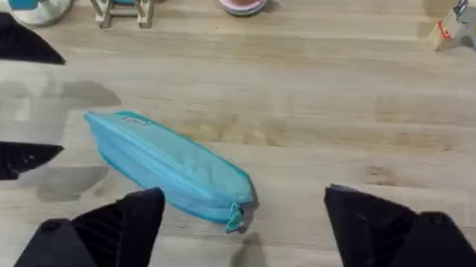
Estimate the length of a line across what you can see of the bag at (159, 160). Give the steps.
True size ~ 21.1 cm
Opposite edges: (87, 121), (242, 205)
Size in pixels = sqrt((242 - 87)**2 + (205 - 121)**2) = 176 px
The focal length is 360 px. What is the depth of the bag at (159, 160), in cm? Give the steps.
Depth = focal length * true size / size in pixels = 360 * 21.1 / 176 = 43.2 cm
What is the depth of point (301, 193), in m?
0.47
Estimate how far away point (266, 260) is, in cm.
44.8
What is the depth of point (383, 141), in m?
0.48
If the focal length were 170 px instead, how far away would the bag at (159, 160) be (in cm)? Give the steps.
Depth = focal length * true size / size in pixels = 170 * 21.1 / 176 = 20.4 cm
